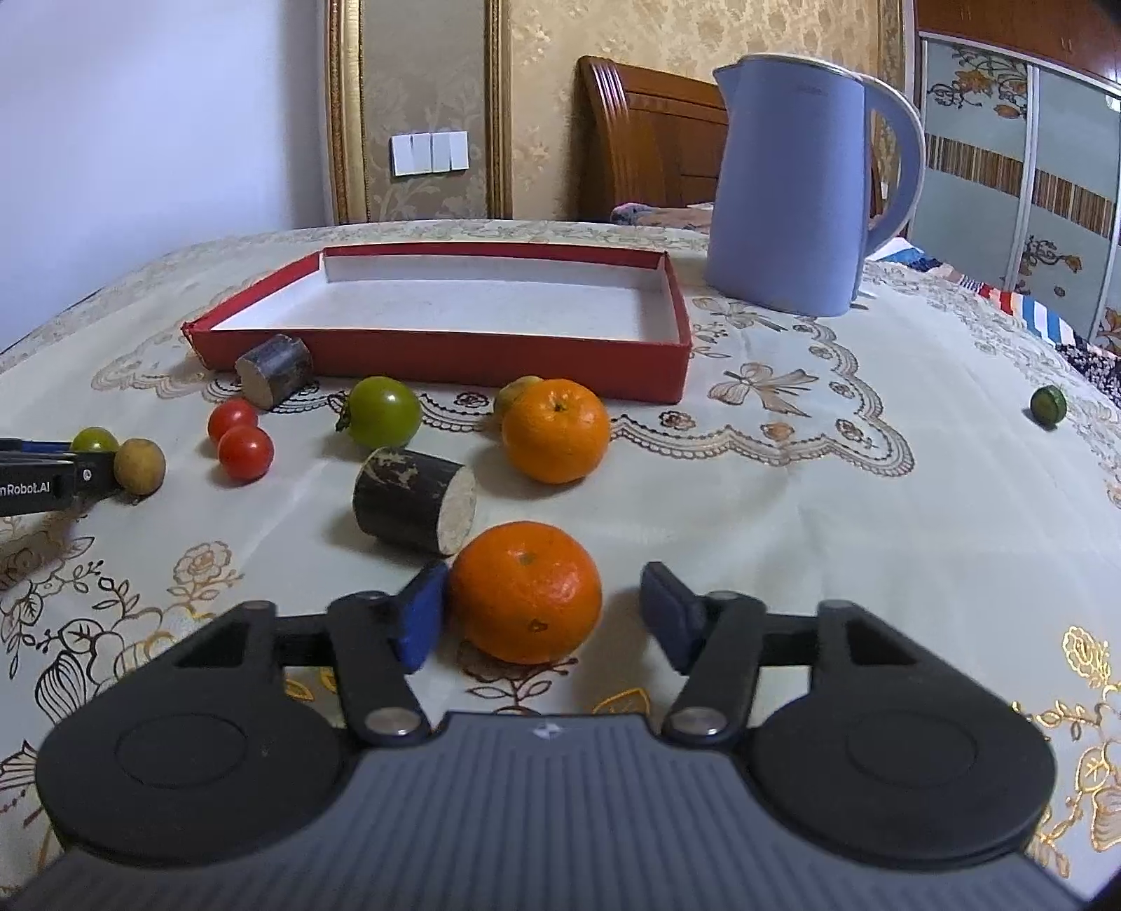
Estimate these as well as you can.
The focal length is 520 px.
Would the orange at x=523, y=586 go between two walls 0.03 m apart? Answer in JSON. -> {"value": false}
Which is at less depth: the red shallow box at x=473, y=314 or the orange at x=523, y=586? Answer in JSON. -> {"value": "orange"}
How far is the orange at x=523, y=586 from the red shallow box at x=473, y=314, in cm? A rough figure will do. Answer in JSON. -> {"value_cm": 28}
